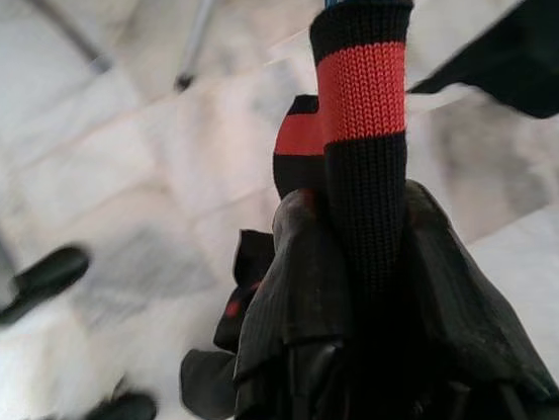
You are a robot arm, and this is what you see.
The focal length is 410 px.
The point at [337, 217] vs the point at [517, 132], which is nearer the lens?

The point at [337, 217].

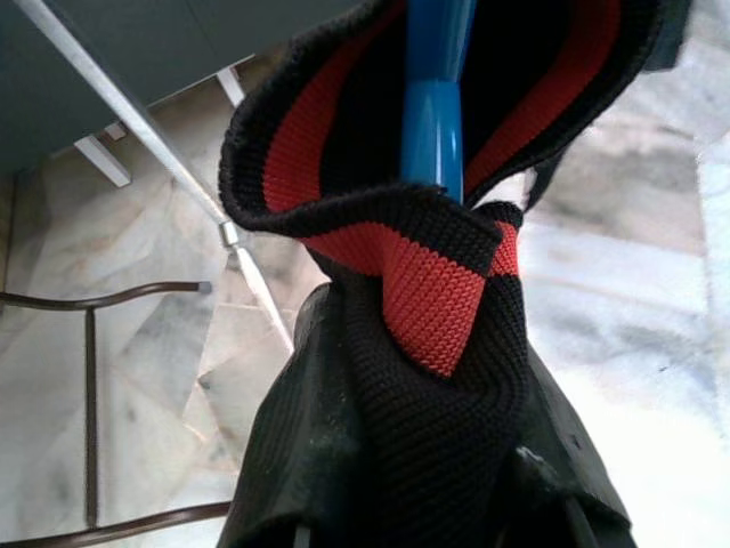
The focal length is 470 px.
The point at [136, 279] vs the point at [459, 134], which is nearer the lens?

The point at [459, 134].

